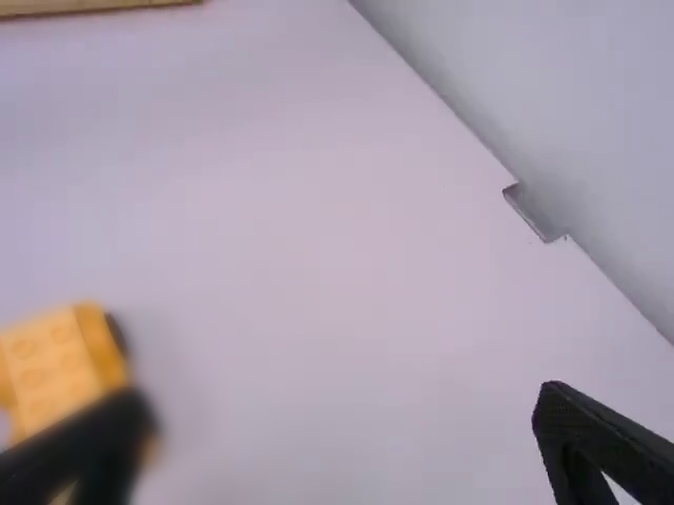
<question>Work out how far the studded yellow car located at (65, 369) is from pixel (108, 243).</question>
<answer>10.4 cm.</answer>
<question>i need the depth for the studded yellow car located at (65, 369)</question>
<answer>19.6 cm.</answer>
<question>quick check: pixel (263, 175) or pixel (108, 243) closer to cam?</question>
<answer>Pixel (108, 243).</answer>
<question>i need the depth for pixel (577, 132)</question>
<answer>36.1 cm.</answer>
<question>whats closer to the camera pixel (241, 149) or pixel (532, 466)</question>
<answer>Pixel (532, 466).</answer>
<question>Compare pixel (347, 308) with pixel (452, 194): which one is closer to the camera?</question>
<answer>Pixel (347, 308).</answer>
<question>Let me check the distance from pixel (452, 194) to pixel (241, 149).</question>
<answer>18.8 cm.</answer>
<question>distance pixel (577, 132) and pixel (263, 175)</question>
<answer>27.6 cm.</answer>
